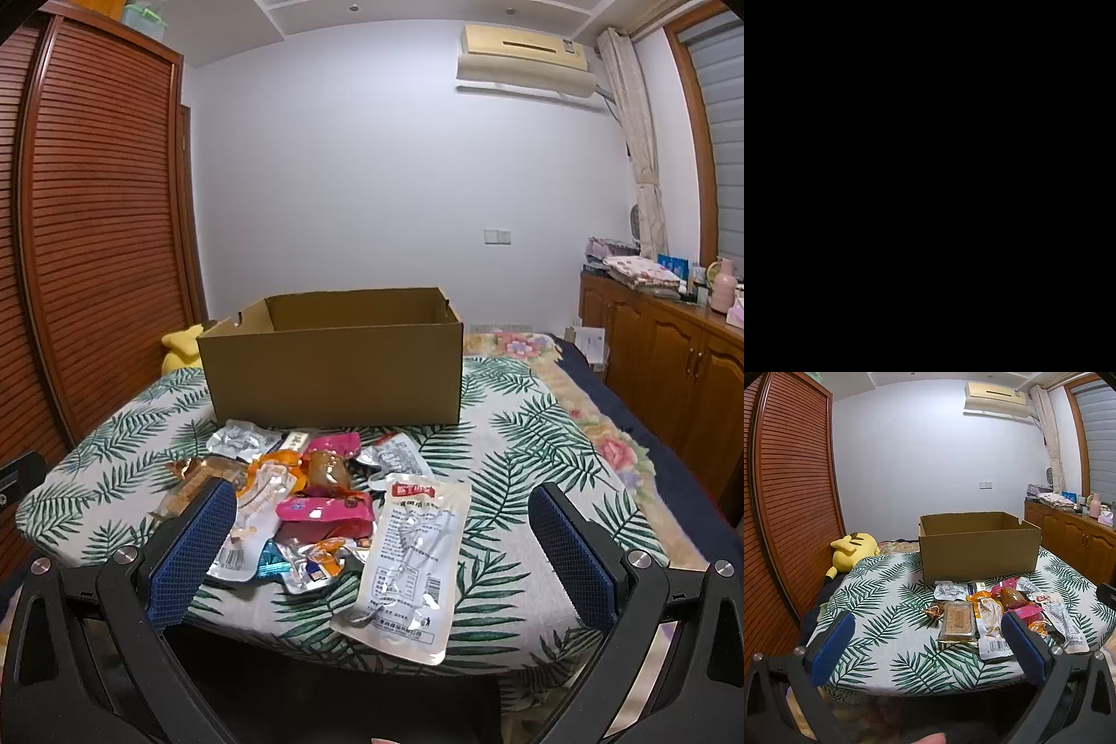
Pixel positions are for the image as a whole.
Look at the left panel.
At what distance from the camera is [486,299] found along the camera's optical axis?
2010mm

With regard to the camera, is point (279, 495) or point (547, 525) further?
point (279, 495)

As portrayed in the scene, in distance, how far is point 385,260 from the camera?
197.8cm

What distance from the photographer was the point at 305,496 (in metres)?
0.28

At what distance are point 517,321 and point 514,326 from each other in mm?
43

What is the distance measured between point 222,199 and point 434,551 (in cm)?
227.8

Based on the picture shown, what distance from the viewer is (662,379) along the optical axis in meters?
1.11

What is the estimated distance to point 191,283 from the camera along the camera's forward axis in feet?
3.93

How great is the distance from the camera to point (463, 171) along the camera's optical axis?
1.72m

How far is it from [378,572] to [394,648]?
0.180 ft

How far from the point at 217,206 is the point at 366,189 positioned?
3.077 ft

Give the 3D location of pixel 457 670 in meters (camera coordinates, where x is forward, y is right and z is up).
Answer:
(0.152, 0.050, -0.179)

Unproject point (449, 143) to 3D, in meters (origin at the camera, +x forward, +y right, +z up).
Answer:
(1.667, 0.429, 1.297)

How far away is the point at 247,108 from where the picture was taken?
1.63 m

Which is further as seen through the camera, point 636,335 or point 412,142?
point 412,142

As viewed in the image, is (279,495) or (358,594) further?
(279,495)

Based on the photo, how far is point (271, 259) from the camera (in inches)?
79.38

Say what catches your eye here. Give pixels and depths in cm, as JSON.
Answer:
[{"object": "large white pouch", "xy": [414, 562], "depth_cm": 20.6}, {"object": "snack packets", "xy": [329, 505], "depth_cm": 25.3}, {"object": "cardboard box", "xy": [335, 367], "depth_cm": 37.9}, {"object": "worktop", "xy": [535, 458], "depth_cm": 31.7}]
